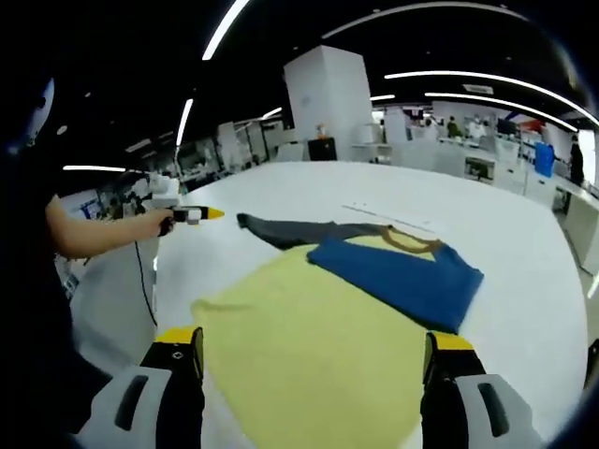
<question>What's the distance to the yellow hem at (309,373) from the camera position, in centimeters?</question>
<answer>Looks like 18.9 cm.</answer>
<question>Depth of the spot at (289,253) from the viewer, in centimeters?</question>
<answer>About 40.5 cm from the camera.</answer>
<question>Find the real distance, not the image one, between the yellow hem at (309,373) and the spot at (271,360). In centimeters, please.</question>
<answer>It comes to 5.1 cm.</answer>
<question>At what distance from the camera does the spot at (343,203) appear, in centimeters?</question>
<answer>About 61.1 cm from the camera.</answer>
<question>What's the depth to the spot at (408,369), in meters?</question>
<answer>Looks like 0.166 m.</answer>
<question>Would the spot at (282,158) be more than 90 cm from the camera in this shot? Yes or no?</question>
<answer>yes</answer>
